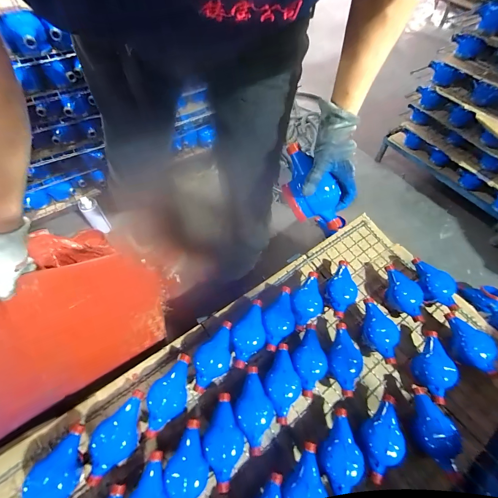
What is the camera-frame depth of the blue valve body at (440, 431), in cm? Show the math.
Opposite edges: (413, 385), (456, 477)
Actual size across the view ≈ 21.2 cm
Size in pixels = sqrt((456 - 413)^2 + (477 - 385)^2) = 102 px
Focal length ≈ 270 px
Distance from the camera = focal length * actual size / size in pixels = 270 * 21.2 / 102 = 56.1 cm
